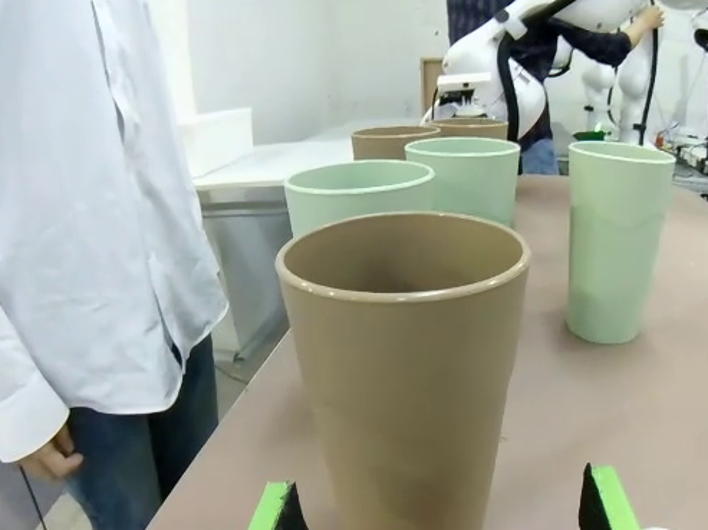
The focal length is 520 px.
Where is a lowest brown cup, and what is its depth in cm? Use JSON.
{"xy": [405, 300], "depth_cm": 13.7}
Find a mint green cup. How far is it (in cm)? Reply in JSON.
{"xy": [619, 180], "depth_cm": 34.1}
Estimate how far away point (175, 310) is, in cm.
60.2
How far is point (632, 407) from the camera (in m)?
0.34
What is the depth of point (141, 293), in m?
0.52
